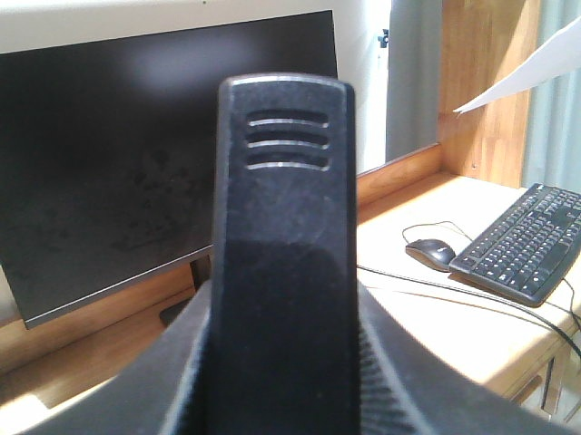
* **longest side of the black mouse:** 8.6 centimetres
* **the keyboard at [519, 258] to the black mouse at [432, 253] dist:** 14.7 centimetres
